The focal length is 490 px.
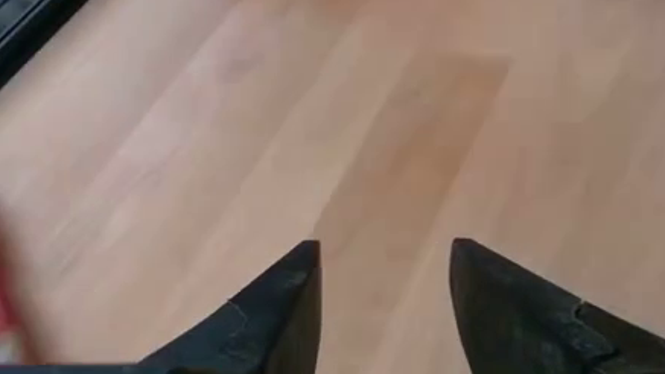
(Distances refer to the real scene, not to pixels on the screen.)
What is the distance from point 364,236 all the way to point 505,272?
11.3cm

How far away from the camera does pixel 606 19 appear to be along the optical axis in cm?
22.1

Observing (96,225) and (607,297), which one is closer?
(607,297)

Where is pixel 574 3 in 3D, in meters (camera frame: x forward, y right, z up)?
(0.232, 0.116, 0.088)

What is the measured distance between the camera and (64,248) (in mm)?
251

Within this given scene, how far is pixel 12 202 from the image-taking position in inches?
11.32

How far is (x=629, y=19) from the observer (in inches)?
8.53

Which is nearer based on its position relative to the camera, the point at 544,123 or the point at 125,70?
the point at 544,123

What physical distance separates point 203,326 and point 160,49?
0.977ft

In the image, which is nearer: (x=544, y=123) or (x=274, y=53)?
(x=544, y=123)

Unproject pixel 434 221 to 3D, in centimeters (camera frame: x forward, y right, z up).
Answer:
(19.2, 4.0, -1.3)

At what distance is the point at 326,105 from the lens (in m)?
0.247

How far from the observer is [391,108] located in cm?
23.1

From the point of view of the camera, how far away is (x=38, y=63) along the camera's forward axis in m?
0.374

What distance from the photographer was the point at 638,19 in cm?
21.5

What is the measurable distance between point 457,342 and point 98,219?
0.190m

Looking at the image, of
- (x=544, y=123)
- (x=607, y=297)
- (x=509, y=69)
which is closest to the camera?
(x=607, y=297)

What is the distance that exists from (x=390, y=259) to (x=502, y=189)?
51mm

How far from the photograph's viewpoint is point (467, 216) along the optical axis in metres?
0.188

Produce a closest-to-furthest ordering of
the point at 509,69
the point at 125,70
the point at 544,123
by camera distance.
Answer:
the point at 544,123 → the point at 509,69 → the point at 125,70

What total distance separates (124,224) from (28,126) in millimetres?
140

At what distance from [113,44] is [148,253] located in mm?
192

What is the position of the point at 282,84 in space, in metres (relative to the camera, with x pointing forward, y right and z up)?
(0.267, -0.027, 0.056)
